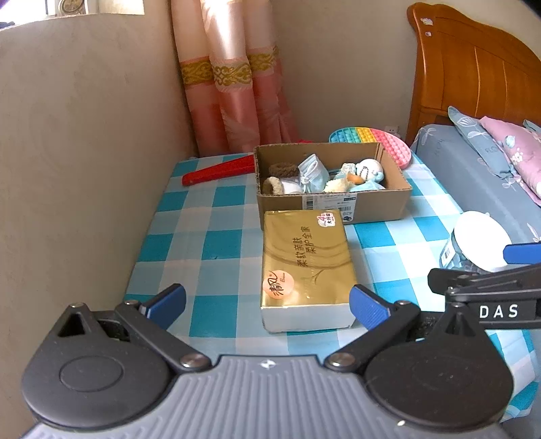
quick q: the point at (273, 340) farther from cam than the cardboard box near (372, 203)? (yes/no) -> no
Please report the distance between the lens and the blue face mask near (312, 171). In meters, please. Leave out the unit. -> 0.365
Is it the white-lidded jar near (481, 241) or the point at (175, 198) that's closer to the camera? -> white-lidded jar near (481, 241)
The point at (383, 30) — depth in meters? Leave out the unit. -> 0.801
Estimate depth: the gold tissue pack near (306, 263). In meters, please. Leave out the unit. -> 0.249
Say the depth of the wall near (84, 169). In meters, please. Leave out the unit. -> 0.235
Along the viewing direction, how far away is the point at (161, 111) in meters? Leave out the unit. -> 0.452
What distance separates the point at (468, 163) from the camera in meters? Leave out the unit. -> 0.692
